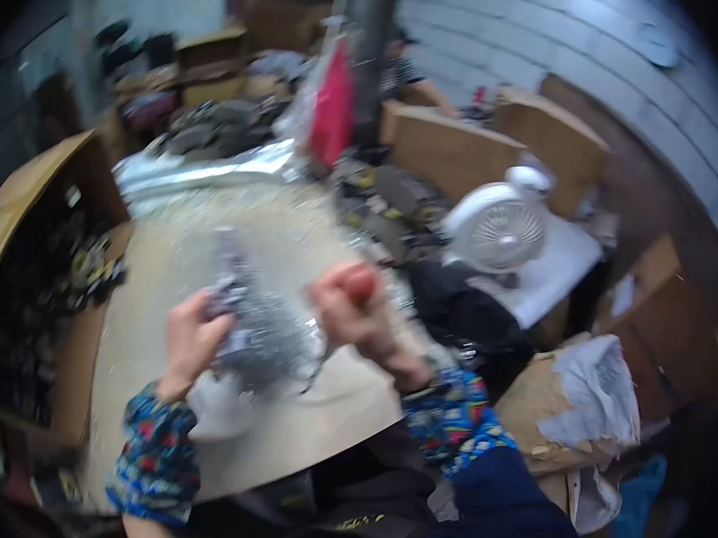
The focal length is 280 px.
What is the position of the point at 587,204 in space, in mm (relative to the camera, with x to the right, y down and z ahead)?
(979, -284, 860)

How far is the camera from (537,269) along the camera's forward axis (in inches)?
26.52

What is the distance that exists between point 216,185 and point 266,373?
0.539m

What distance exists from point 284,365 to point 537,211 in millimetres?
574

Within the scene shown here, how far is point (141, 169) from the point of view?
702mm

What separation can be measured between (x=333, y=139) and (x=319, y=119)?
0.197 ft

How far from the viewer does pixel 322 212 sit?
691 millimetres

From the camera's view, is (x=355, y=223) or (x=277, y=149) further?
(x=277, y=149)

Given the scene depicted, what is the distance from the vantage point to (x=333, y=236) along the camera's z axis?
2.077 ft

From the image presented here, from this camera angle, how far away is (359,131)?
0.599m

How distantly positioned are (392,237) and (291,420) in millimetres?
403

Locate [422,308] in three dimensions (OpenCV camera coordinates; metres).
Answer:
(0.119, 0.073, 0.503)

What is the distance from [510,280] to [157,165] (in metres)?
1.139

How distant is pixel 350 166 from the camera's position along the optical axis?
581 millimetres

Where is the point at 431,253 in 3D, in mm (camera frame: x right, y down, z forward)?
(153, -34, 567)

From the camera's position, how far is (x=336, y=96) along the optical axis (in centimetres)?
54.7

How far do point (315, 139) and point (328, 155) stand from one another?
55 mm

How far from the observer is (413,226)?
1.839 feet

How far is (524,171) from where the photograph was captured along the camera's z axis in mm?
463
